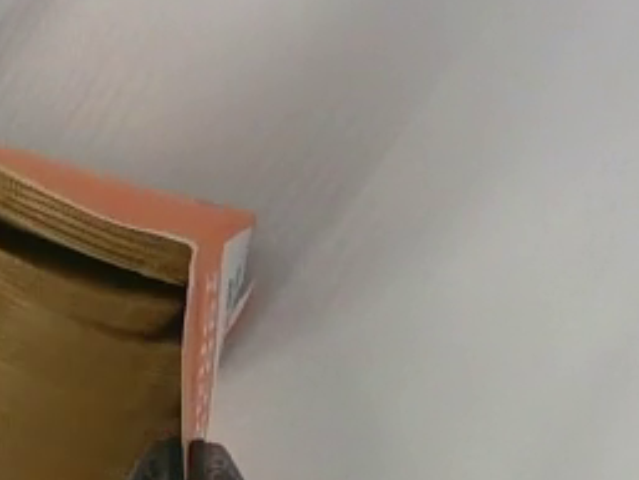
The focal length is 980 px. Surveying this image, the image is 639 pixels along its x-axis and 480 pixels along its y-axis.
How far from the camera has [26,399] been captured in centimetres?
16.5

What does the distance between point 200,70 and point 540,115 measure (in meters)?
0.097

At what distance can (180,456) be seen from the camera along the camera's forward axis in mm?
134

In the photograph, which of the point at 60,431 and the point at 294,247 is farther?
the point at 294,247

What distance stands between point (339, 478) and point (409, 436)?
2.2 cm

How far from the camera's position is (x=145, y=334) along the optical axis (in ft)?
0.553

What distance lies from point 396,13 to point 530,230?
0.241 ft

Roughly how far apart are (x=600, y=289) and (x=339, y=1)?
110 millimetres

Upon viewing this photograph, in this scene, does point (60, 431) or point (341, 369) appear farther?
point (341, 369)

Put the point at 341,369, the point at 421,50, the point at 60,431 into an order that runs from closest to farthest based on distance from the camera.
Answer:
the point at 60,431 < the point at 341,369 < the point at 421,50

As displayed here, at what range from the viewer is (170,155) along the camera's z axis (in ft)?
0.951

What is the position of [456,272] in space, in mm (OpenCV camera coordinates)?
(36, 9, 275)

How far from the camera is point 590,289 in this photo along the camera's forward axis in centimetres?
27.2

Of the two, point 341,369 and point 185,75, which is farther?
point 185,75

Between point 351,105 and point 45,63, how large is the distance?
94 millimetres

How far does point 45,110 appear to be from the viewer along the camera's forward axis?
0.297 metres

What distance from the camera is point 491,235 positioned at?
27.7cm

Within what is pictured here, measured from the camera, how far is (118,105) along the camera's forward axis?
0.295 m

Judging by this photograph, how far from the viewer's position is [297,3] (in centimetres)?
29.9

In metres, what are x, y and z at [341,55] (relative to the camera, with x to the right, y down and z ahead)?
(0.005, -0.053, 0.294)

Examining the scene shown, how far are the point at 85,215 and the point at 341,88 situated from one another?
14.1 centimetres

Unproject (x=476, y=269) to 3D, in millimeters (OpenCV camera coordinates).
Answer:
(41, 8, 275)

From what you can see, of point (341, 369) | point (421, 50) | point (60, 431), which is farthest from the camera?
point (421, 50)
